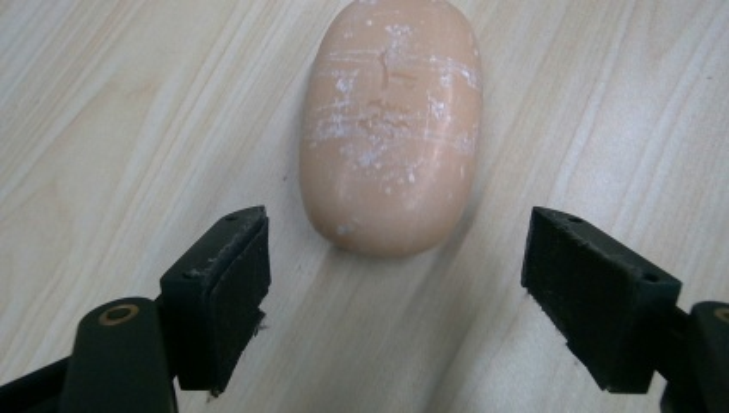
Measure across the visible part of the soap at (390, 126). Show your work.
True size ≈ 5.5 cm
Opposite edges: (303, 120), (476, 133)
Apparent size = √((476 − 303)² + (133 − 120)²) = 173 px
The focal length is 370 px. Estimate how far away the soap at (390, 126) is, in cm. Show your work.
Distance from the camera = focal length × true size / apparent size = 370 × 5.5 / 173 = 11.8 cm
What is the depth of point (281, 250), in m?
0.13
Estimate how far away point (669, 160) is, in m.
0.13
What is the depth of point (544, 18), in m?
0.14
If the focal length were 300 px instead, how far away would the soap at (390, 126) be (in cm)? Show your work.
Distance from the camera = focal length × true size / apparent size = 300 × 5.5 / 173 = 9.5 cm
